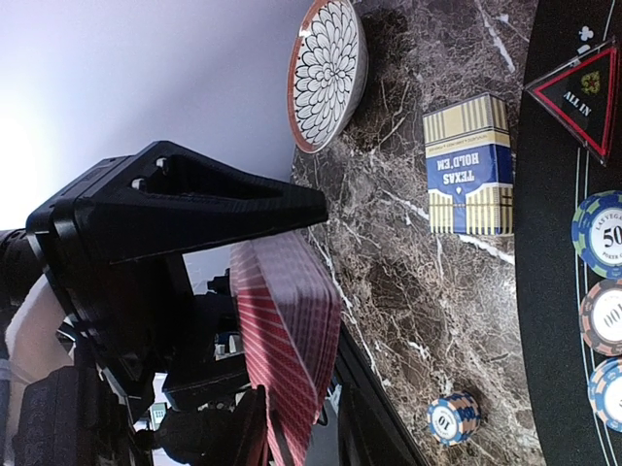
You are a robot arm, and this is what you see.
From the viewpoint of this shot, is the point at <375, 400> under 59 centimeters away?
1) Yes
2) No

1)

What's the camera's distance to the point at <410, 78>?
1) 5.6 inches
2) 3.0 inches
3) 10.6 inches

3)

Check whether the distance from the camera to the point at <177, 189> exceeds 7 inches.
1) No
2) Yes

1)

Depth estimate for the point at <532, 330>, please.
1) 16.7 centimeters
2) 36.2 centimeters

1)

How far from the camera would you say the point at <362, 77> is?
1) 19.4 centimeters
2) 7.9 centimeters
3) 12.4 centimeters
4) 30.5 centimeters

4)

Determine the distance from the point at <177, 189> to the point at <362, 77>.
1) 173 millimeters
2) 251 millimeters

2)

